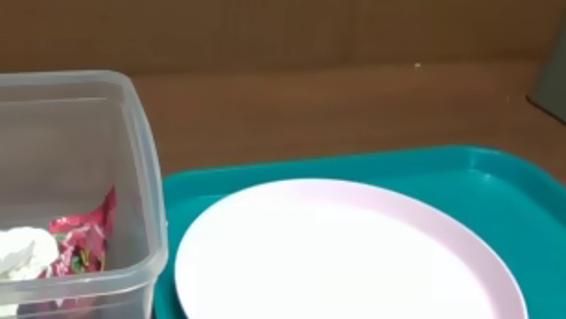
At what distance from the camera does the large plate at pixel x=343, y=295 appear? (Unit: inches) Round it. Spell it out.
fourteen inches

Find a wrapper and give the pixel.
x=80, y=236

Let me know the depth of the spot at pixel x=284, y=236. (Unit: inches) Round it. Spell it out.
fifteen inches

